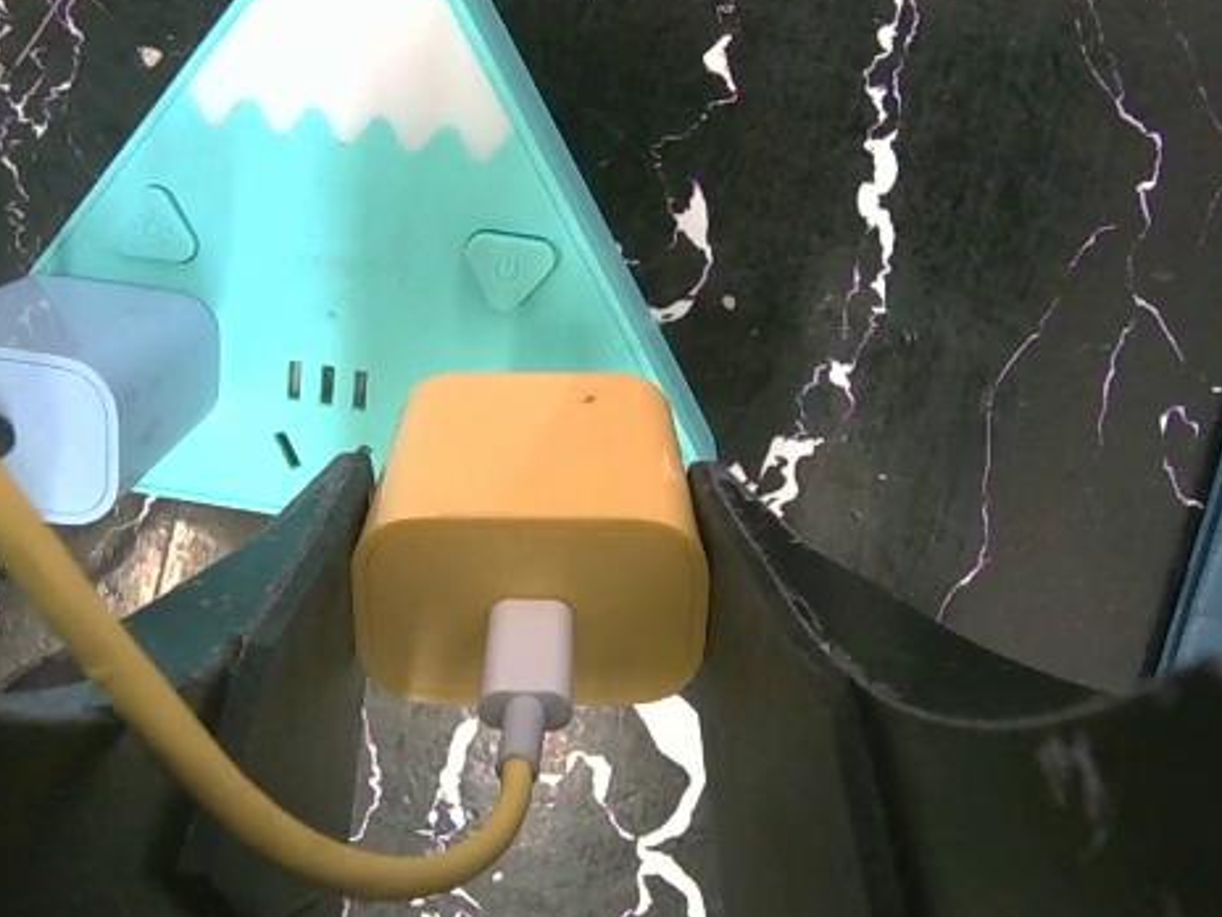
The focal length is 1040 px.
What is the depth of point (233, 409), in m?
0.195
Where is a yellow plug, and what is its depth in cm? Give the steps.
Pixel: (530, 486)
Endpoints: (362, 538), (696, 538)
Apparent span = 696 - 362 = 334 px
Actual span ≈ 3.8 cm
Distance = focal length * actual span / apparent span = 1040 * 3.8 / 334 = 11.8 cm
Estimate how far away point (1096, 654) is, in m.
0.223
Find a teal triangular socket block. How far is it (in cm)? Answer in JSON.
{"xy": [351, 175], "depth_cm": 18.2}
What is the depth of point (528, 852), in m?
0.234
